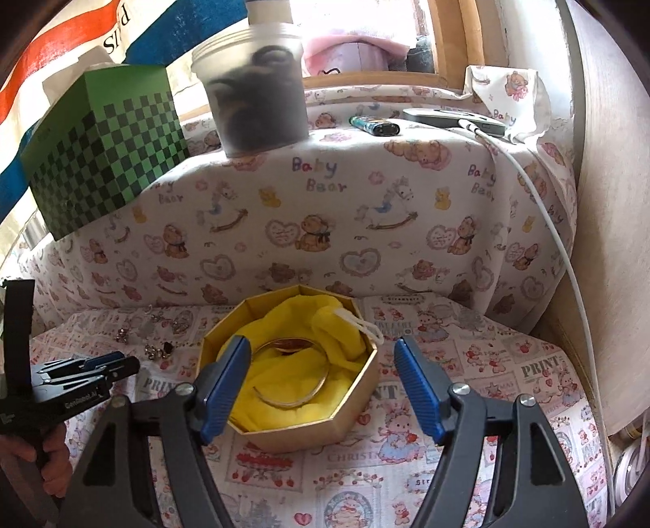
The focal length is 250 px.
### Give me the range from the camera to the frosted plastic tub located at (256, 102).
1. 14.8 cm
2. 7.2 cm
1

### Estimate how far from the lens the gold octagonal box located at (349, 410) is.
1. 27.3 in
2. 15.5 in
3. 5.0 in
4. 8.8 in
3

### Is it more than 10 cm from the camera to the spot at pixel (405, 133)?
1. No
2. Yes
2

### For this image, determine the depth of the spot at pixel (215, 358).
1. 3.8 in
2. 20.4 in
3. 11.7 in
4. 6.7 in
4

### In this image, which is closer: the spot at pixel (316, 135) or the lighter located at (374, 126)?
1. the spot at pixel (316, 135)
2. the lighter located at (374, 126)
2

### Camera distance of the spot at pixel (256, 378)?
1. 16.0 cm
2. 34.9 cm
1

